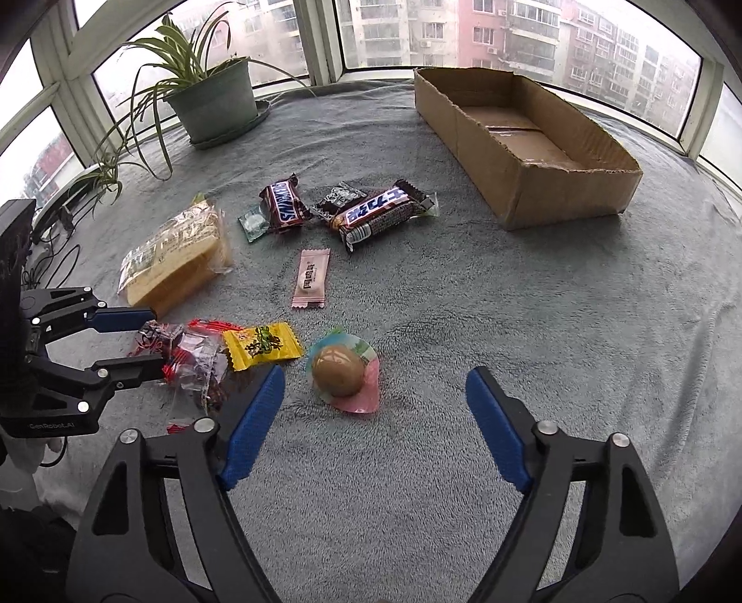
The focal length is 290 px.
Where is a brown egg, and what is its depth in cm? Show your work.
Position in the image: (338, 369)
Opposite edges: (311, 367), (363, 374)
Span in the image = √((363 - 311)² + (374 - 367)²) = 52 px
Real span ≈ 2.7 cm
Depth = focal length × real span / span in the image = 290 × 2.7 / 52 = 15.1 cm
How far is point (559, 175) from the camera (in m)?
0.152
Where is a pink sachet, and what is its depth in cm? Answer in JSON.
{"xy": [313, 265], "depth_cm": 19.9}
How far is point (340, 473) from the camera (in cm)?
12.9
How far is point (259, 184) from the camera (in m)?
0.269
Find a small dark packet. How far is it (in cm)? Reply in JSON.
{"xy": [282, 206], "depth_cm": 21.7}
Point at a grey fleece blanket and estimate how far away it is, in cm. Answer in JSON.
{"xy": [609, 323], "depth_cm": 15.2}
